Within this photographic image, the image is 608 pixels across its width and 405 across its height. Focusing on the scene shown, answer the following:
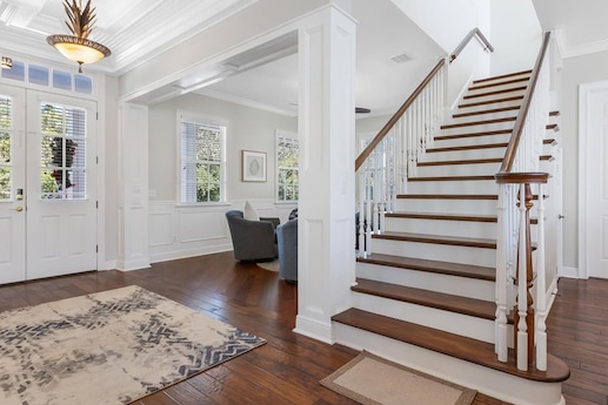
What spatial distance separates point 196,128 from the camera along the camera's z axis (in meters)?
6.12

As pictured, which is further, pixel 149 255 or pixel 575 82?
pixel 149 255

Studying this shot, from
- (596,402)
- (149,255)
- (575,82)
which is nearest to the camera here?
(596,402)

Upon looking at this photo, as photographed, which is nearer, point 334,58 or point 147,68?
point 334,58

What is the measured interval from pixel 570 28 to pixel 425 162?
2.27 m

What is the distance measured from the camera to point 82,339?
8.61 feet

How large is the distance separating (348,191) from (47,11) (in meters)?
3.74

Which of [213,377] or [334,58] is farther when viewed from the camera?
[334,58]

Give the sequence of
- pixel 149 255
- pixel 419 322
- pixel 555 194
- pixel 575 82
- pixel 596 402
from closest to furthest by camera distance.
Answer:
pixel 596 402, pixel 419 322, pixel 555 194, pixel 575 82, pixel 149 255

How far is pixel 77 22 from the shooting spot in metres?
3.17

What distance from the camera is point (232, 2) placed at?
317 centimetres

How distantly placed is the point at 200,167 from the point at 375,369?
4969 mm

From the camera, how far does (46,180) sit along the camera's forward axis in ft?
14.7

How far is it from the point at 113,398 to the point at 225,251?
4.58 m

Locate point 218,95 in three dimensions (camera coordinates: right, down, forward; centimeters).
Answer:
(-153, -193, 622)

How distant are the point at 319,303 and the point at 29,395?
68.9 inches

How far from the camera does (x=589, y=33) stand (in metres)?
3.75

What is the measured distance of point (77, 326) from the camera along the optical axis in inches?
113

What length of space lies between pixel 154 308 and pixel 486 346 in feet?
9.30

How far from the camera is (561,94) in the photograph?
13.5ft

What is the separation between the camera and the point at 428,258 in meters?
2.81

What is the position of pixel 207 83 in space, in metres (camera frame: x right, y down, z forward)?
(-1.16, -1.44, 4.18)

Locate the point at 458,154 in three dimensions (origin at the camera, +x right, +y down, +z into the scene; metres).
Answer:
(1.78, -0.55, 3.79)
